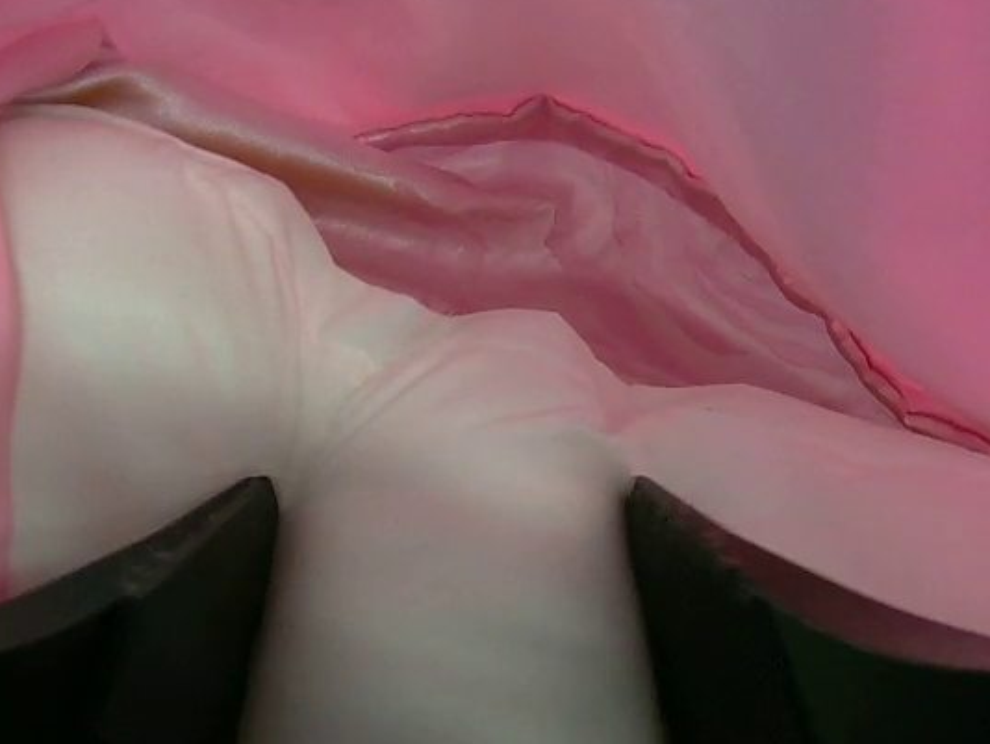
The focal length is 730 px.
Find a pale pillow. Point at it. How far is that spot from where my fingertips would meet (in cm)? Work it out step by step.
Where the fingertips would meet: pixel (442, 497), depth ≈ 14.9 cm
Pale pillow: pixel (190, 329), depth ≈ 13.1 cm
Ahead = object depth - fingertip depth = 13.1 - 14.9 = -1.8 cm
Right of the fingertips ≈ -4.6 cm
Down from the fingertips ≈ -3.3 cm
Straight-line distance = √(ahead² + right² + down²) = √((-1.8)² + (-4.6)² + (-3.3)²) = 5.9 cm
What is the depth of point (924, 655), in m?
0.061
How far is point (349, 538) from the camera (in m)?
0.125
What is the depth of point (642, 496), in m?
0.134
